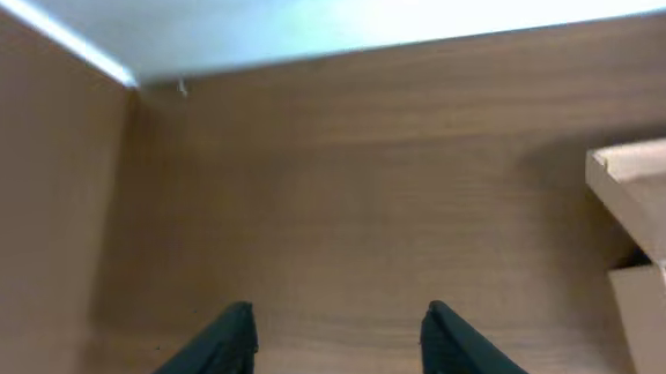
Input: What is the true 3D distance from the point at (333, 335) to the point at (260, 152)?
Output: It comes to 28.0 centimetres.
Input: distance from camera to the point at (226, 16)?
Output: 52.3 centimetres from the camera.
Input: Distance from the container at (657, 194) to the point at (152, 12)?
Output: About 63.8 centimetres apart.
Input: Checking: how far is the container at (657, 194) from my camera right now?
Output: Maybe 34.8 centimetres.
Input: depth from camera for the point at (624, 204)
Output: That's 35.5 centimetres.
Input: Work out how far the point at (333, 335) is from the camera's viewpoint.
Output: It's roughly 46.5 centimetres from the lens.
